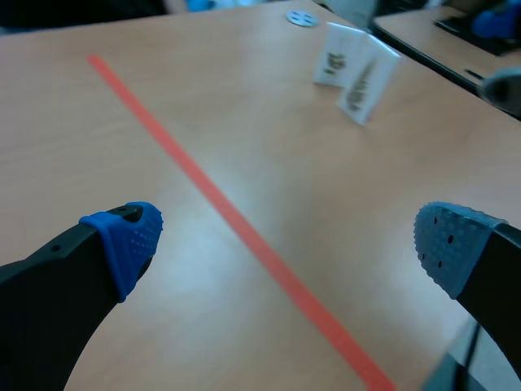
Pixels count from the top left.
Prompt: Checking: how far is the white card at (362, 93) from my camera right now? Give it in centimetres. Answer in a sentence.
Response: From the lens, the white card at (362, 93) is about 43.4 cm away.

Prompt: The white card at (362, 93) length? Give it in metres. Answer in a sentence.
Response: Lengthwise, the white card at (362, 93) comes in at around 0.105 m.

